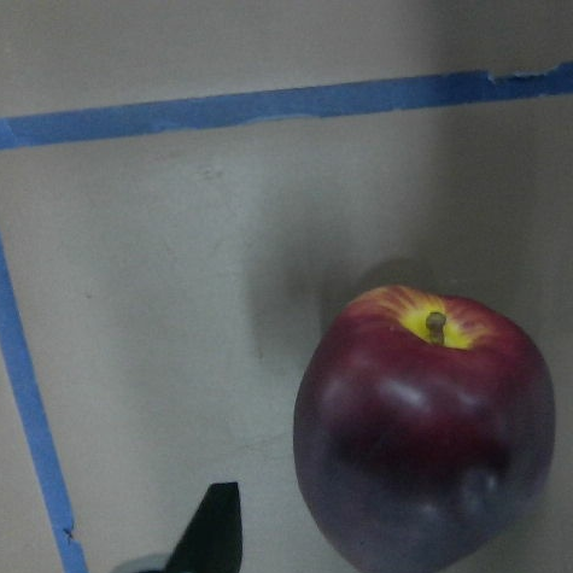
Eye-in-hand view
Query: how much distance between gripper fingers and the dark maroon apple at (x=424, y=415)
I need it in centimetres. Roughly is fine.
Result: 3 centimetres.
